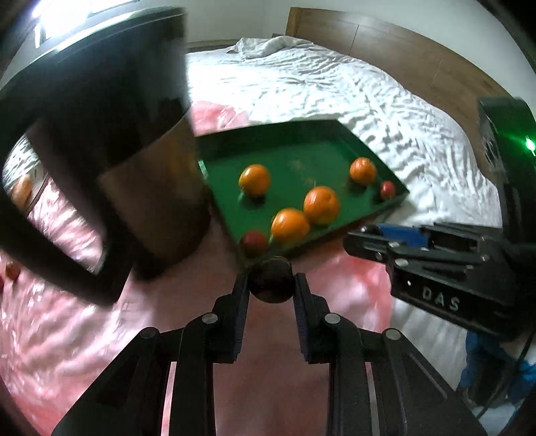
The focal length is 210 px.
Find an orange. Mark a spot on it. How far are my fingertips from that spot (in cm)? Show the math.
Where the fingertips would meet: pixel (268, 279), depth ≈ 13.1 cm
Orange: pixel (321, 205), depth ≈ 23.7 cm
Ahead = object depth − fingertip depth = 23.7 − 13.1 = 10.6 cm
Right of the fingertips ≈ 6.1 cm
Down from the fingertips ≈ -6.0 cm
Straight-line distance = √(ahead² + right² + down²) = √(10.6² + 6.1² + (-6.0)²) = 13.6 cm
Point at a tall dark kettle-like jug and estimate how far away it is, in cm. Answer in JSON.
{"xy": [114, 99], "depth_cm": 6.3}
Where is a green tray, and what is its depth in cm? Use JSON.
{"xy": [302, 155], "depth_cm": 33.8}
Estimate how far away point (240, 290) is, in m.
0.10
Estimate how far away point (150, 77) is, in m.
0.07
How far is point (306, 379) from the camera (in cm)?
13.4
